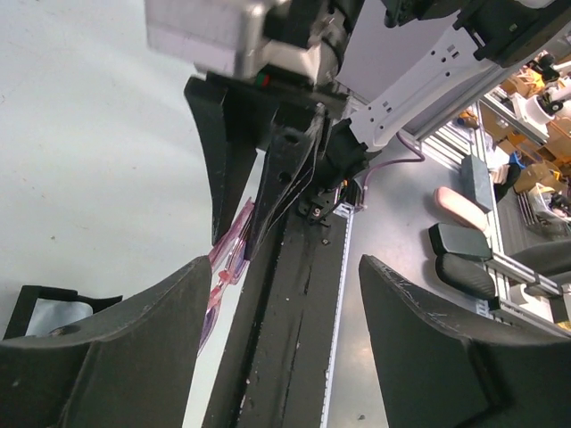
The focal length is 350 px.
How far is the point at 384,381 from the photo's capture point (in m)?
0.12

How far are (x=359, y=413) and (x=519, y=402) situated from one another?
1.737 feet

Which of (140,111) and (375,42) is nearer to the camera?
(140,111)

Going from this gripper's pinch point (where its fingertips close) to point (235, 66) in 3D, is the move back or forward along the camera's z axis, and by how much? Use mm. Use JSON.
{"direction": "back", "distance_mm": 31}

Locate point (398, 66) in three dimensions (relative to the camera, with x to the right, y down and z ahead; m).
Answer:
(0.253, -0.346, 0.797)

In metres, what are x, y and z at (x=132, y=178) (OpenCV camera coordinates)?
(-0.225, -0.055, 0.501)

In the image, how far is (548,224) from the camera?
105.62 inches

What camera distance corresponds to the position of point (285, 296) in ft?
1.75

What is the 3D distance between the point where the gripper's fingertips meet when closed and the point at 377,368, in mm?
56

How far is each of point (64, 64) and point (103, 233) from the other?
0.936ft

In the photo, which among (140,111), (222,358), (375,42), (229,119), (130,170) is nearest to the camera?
(229,119)

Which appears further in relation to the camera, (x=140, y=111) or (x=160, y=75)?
(x=160, y=75)

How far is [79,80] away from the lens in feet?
1.74

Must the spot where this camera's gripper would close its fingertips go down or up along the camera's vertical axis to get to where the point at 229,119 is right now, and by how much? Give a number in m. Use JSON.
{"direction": "up", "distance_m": 0.069}

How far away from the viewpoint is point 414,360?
8.9 centimetres

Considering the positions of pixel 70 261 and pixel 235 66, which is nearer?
pixel 235 66

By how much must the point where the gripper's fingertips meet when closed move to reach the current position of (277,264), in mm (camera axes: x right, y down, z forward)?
(-16, 58, 404)

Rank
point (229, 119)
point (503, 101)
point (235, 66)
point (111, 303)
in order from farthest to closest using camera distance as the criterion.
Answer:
point (503, 101) > point (111, 303) > point (229, 119) > point (235, 66)

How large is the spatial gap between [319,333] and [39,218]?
16.18 inches

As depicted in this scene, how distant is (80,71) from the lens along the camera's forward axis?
21.13 inches

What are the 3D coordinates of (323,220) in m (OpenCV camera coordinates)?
(0.063, 0.007, 0.633)

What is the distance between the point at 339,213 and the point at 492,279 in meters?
0.43

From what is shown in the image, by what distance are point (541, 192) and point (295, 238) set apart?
9.166 ft

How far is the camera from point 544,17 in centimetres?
35.5

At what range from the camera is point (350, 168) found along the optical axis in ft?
1.88

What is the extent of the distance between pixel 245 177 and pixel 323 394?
387 millimetres

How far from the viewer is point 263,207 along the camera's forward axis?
0.705 ft
